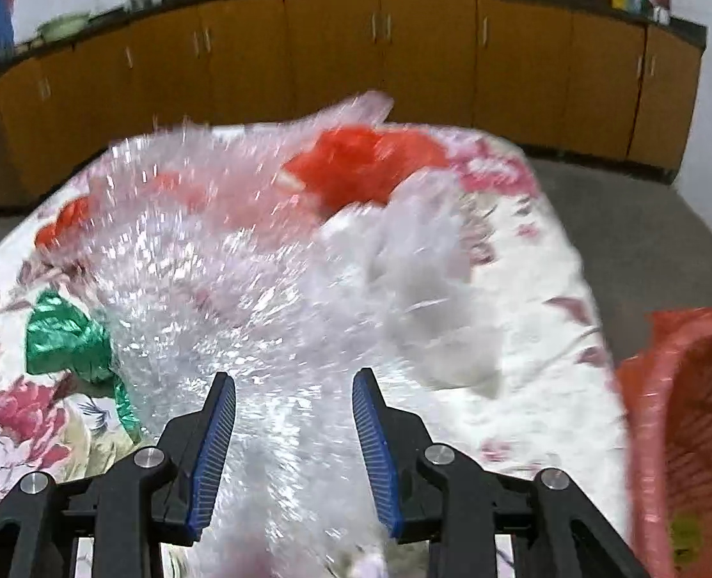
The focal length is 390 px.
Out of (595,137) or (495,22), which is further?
(595,137)

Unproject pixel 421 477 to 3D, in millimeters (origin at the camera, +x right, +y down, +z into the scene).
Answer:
(15, 39, 75)

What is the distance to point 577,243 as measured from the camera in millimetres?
1134

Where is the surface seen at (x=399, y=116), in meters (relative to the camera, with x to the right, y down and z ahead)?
(0.199, -0.712, 1.527)

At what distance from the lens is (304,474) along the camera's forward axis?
12.8 centimetres

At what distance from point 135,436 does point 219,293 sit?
0.087m

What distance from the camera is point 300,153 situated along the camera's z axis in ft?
0.663

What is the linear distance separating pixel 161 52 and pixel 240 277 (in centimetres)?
179.2

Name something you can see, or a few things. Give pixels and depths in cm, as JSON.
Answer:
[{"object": "crumpled white plastic bag", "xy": [430, 289], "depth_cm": 17.4}]

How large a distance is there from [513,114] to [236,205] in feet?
5.309

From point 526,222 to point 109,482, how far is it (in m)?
0.313

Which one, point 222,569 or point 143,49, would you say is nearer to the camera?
point 222,569

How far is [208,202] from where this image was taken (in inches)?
6.84

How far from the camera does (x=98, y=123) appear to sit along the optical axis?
161.2cm

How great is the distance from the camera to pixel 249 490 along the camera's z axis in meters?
0.124

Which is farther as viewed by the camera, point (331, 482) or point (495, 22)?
point (495, 22)

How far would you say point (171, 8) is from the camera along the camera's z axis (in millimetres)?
1235

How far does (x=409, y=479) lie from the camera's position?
0.074 meters
